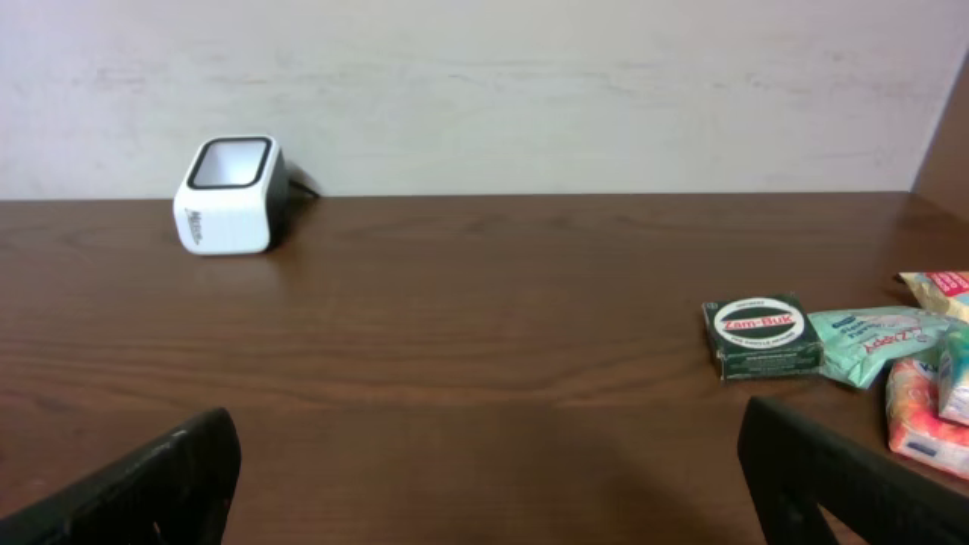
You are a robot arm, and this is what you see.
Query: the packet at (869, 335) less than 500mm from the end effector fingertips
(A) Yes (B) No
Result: (A) Yes
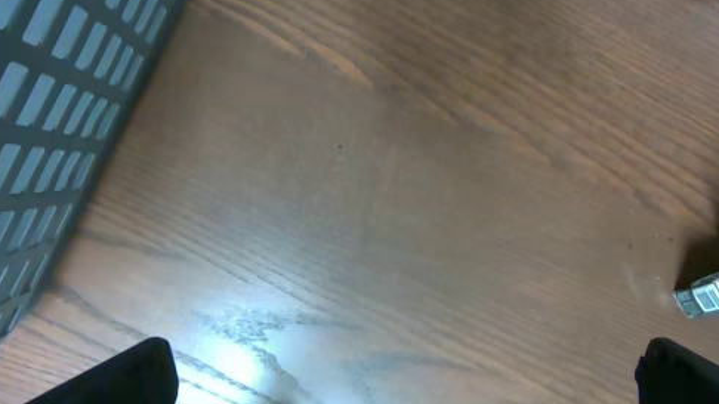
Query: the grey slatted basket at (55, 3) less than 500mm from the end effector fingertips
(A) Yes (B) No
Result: (A) Yes
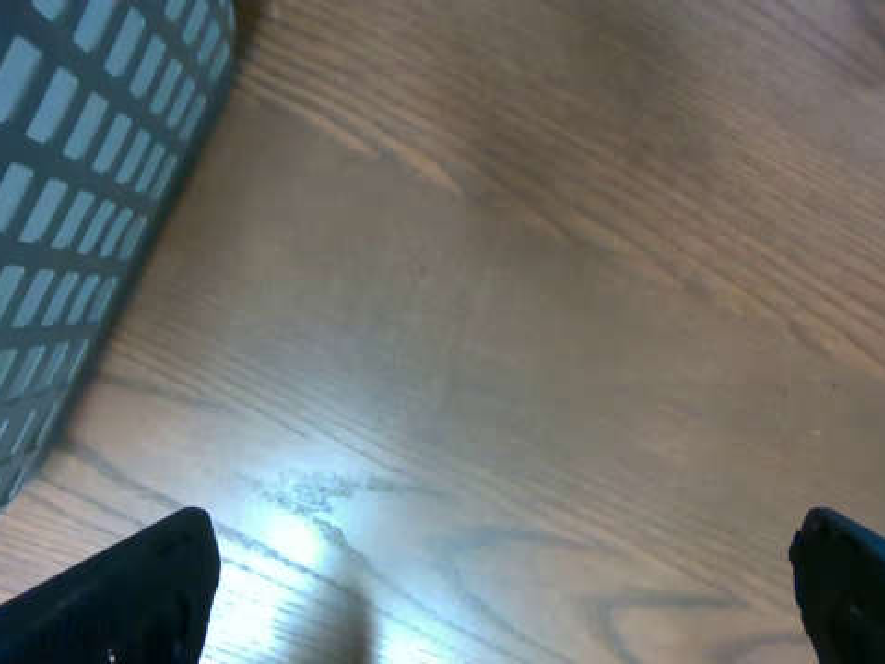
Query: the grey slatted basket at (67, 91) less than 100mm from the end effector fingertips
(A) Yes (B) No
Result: (B) No
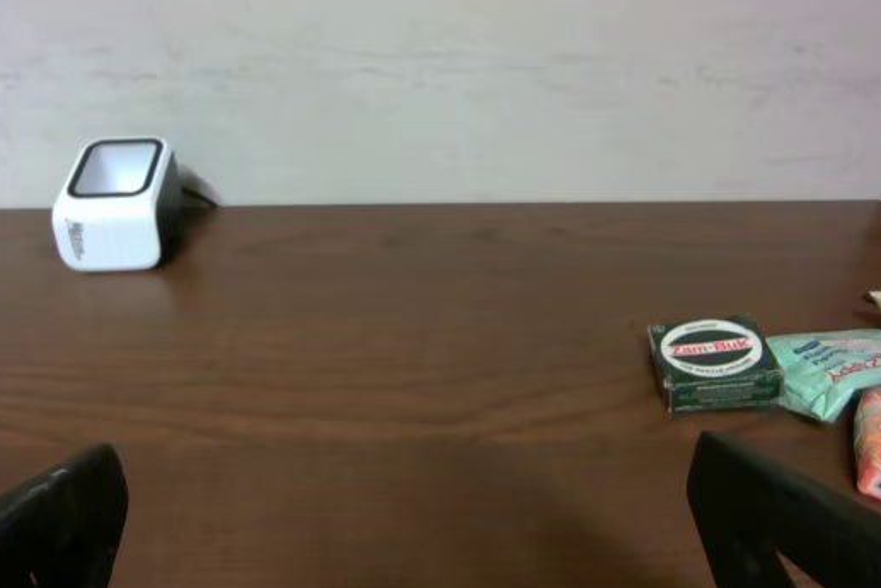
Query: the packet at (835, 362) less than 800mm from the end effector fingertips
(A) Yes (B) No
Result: (A) Yes
